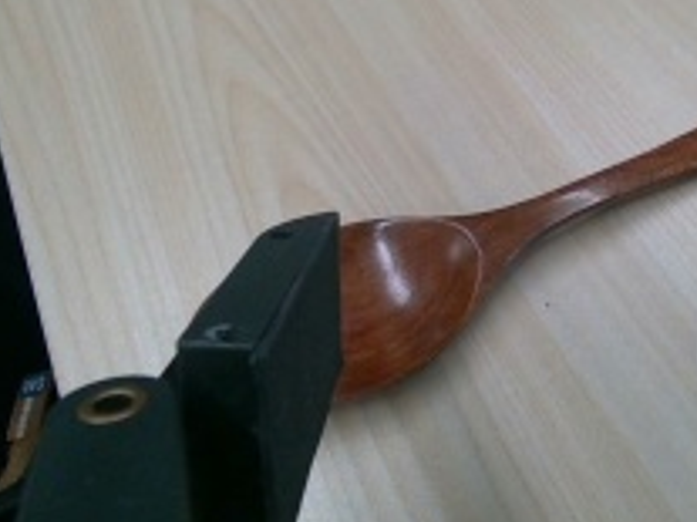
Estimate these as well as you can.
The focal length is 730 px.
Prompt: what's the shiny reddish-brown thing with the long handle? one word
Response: Spoon

Prompt: At what distance from the camera does the surface at column 281, row 186 appear? Measure in millimeters. Number only.
Response: 199

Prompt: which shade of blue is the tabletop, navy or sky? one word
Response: Beige

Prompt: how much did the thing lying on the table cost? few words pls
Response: Can't tell from the photo.

Prompt: How far away from the viewer does the spoon at pixel column 533, row 227 sit? Measure in millimeters. Number only.
Response: 166

Prompt: Is the surface at column 301, row 136 or is the surface at column 382, row 223 the farther one from the camera?
Response: surface at column 301, row 136

